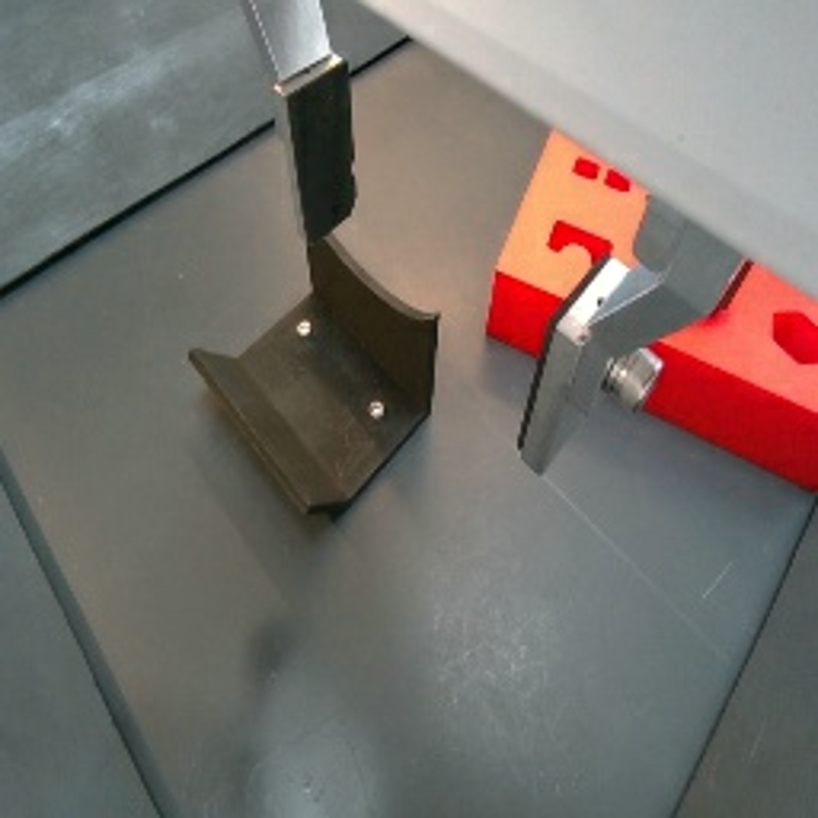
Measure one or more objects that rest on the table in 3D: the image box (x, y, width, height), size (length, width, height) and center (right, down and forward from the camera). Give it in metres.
1. black metal bracket: [189, 240, 249, 274]; [0.118, 0.105, 0.060]; [-0.061, -0.018, 0.319] m

